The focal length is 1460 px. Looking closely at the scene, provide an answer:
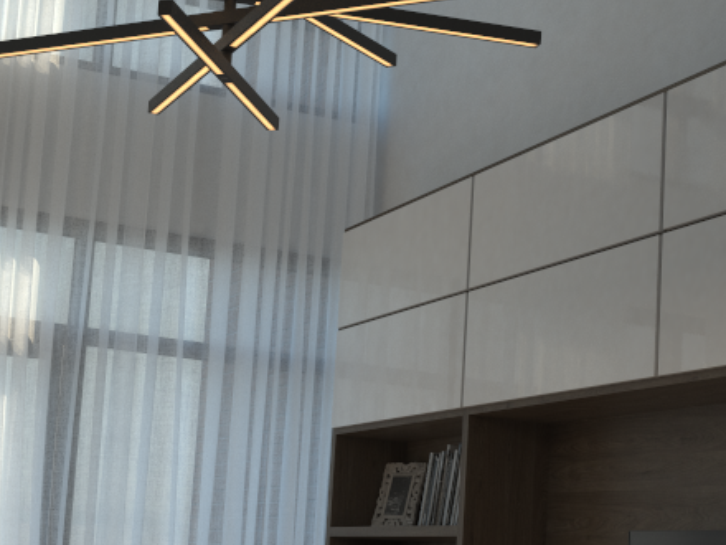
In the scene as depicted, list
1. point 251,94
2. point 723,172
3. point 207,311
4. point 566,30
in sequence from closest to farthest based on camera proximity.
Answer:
point 251,94 < point 723,172 < point 566,30 < point 207,311

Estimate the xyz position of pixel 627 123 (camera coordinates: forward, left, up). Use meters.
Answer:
(4.19, -0.73, 0.41)

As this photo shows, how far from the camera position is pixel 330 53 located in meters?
6.31

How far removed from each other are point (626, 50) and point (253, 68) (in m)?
1.83

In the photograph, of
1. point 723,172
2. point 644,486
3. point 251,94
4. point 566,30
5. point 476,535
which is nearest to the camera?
point 251,94

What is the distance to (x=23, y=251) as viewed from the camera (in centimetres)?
553

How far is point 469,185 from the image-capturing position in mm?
4952

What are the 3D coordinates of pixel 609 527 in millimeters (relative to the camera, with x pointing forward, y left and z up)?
(4519, -756, -784)

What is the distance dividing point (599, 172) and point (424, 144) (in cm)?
184

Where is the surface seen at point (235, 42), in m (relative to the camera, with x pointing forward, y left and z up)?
(2.63, 0.23, 0.41)

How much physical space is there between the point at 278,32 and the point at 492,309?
209 centimetres

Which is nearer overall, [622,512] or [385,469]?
[622,512]

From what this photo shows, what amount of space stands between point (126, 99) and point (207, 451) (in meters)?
1.43

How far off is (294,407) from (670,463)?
2.01 metres

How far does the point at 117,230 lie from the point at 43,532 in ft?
4.07

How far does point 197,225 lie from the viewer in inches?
239

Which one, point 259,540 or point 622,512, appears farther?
point 259,540

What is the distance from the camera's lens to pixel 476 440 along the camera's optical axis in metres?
4.76

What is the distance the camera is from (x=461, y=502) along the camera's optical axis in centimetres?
472

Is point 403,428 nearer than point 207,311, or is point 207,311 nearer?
point 403,428

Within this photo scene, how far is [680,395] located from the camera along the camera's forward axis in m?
4.05

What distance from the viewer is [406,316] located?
5.22 metres

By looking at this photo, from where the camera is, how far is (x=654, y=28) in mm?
4753
